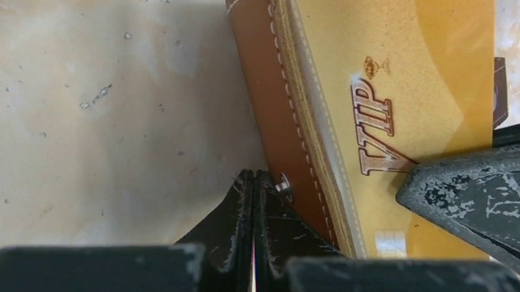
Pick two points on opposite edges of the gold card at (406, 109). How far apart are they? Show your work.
Actual size ~ 3.9 cm
Endpoints: (327, 109), (492, 109)
Apparent size = 492 - 327 = 165 px
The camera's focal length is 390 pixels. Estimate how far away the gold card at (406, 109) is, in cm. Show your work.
Distance from the camera = focal length * actual size / apparent size = 390 * 3.9 / 165 = 9.2 cm
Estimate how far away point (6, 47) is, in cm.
10.7
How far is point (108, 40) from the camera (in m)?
0.122
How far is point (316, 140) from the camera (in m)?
0.099
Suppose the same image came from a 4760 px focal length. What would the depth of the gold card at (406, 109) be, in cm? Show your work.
Distance from the camera = focal length * actual size / apparent size = 4760 * 3.9 / 165 = 112.5 cm
